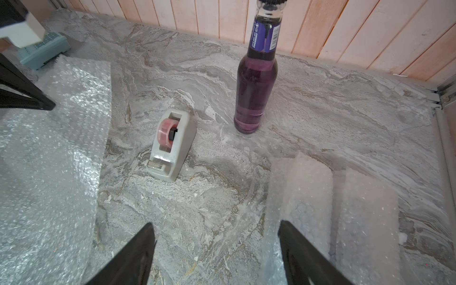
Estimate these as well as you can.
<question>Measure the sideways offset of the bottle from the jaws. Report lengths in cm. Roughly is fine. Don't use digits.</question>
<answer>Four centimetres right</answer>
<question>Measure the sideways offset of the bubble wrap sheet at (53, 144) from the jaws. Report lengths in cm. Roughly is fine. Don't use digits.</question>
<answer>Thirty-six centimetres left</answer>
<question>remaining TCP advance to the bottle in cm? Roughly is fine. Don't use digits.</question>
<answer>Fifteen centimetres</answer>
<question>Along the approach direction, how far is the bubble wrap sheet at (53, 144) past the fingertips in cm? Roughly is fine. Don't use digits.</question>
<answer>Twenty-four centimetres</answer>
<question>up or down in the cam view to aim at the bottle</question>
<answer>Up</answer>
